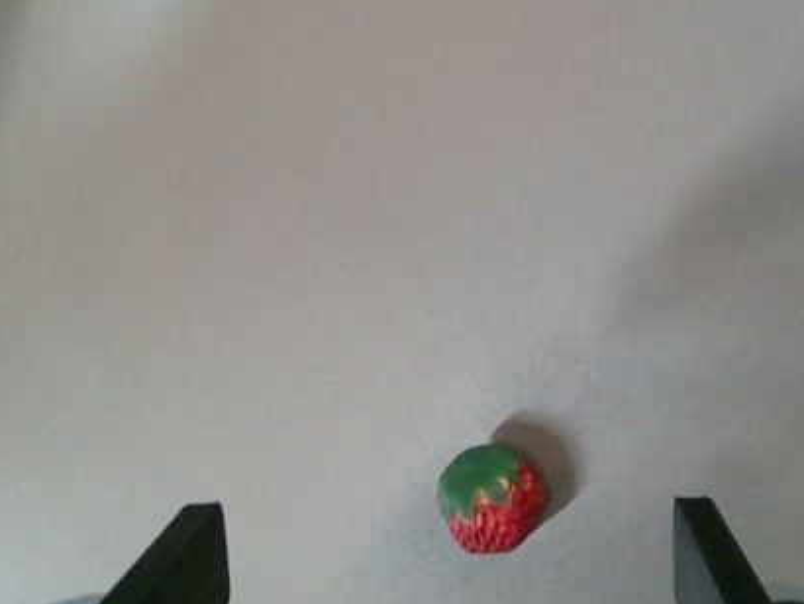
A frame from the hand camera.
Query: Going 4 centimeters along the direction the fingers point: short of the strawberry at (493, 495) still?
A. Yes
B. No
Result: A. Yes
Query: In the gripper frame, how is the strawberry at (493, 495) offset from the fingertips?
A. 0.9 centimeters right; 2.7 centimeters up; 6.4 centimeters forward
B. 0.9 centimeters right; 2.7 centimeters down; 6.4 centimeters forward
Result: B. 0.9 centimeters right; 2.7 centimeters down; 6.4 centimeters forward
